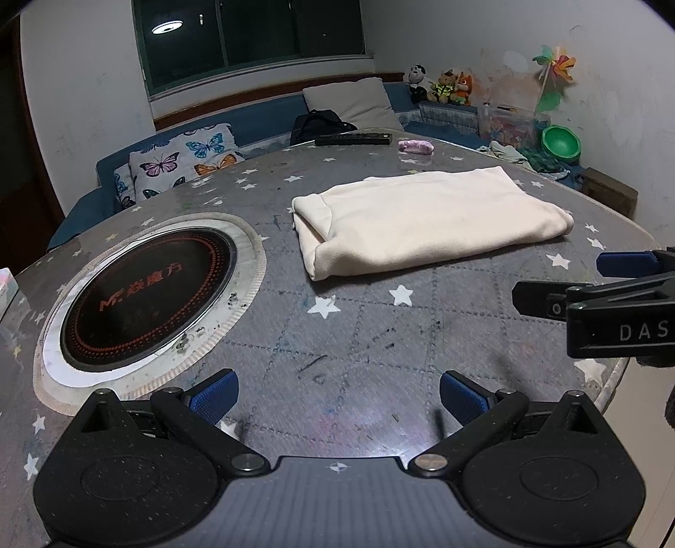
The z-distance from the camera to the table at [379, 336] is 21cm.
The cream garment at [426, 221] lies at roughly 27cm from the camera.
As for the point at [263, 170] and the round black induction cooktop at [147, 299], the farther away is the point at [263, 170].
